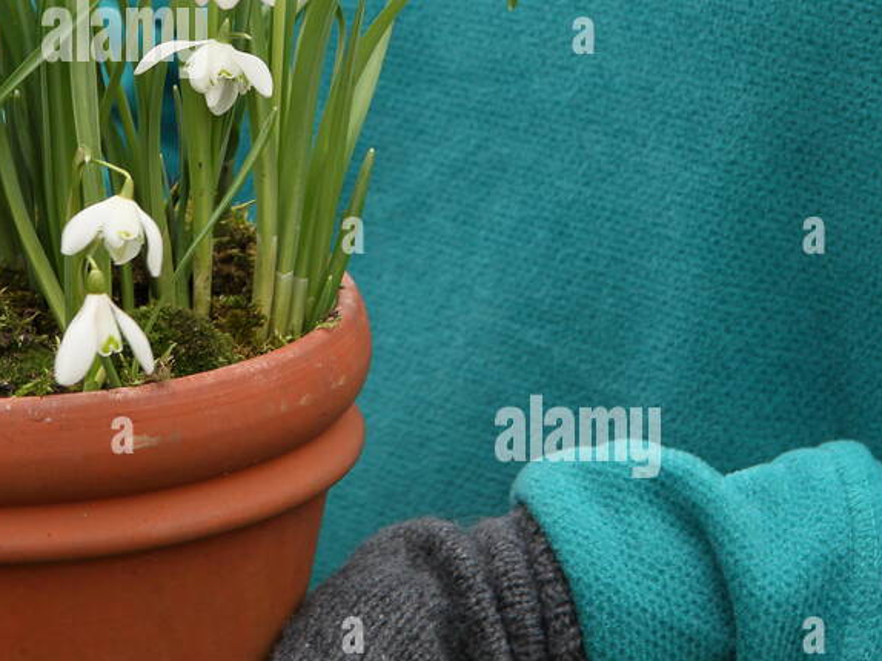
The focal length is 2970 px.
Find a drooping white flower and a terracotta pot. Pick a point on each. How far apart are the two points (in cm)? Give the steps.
Drooping white flower: at (215, 69), depth ≈ 68.6 cm
Terracotta pot: at (6, 534), depth ≈ 69.1 cm
Difference in the image plane ≈ 11.8 cm
Depth difference = 69.1 − 68.6 = 0.5 cm
Distance = √(difference in the image plane² + depth difference²) = √(11.8² + 0.5²) = 11.8 cm
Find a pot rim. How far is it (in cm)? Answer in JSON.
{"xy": [2, 423], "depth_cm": 68.2}
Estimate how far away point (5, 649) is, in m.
0.705
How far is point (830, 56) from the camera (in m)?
0.835
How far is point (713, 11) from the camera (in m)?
0.849
